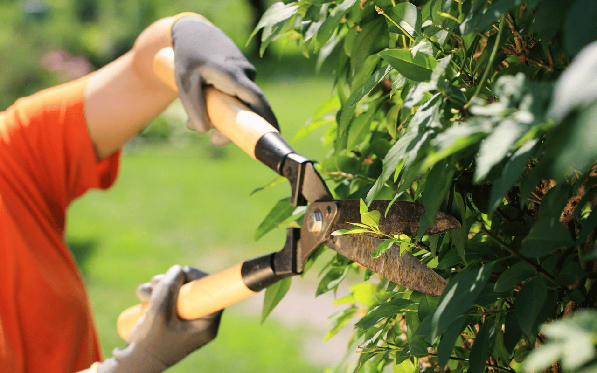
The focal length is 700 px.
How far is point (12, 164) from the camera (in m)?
1.20
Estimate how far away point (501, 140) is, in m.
0.57
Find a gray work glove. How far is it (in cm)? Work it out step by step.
Position in the image: (212, 70)
Opposite edges: (178, 18), (279, 129)
Apparent span = sqrt((279 - 178)^2 + (129 - 18)^2) = 150 px
Real span: about 22.0 cm
Depth = focal length * real span / apparent span = 700 * 22.0 / 150 = 102.7 cm
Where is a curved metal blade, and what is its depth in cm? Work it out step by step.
Position in the image: (368, 242)
Opposite edges: (304, 220), (445, 279)
Apparent span = sqrt((445 - 304)^2 + (279 - 220)^2) = 153 px
Real span: about 18.1 cm
Depth = focal length * real span / apparent span = 700 * 18.1 / 153 = 82.8 cm
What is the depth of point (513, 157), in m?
0.61
